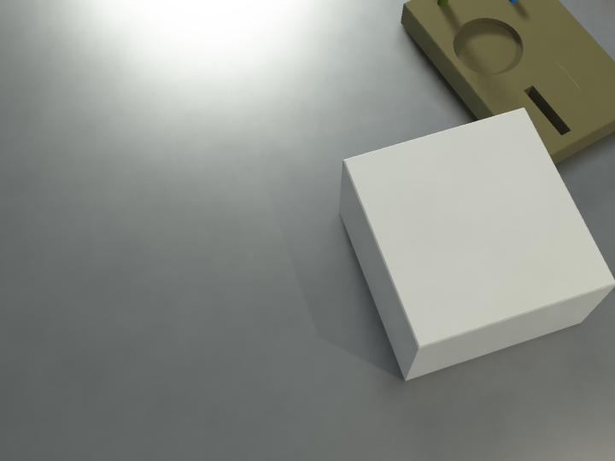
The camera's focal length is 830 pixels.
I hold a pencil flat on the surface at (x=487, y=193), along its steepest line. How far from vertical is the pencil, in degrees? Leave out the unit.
90
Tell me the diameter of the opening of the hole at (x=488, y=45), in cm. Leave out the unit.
4.5
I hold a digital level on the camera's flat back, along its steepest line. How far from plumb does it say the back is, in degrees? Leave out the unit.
65
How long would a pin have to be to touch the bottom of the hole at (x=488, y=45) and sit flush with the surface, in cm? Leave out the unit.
0.6
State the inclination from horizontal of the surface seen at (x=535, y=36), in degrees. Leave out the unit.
0
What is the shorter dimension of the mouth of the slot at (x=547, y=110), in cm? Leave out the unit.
0.7
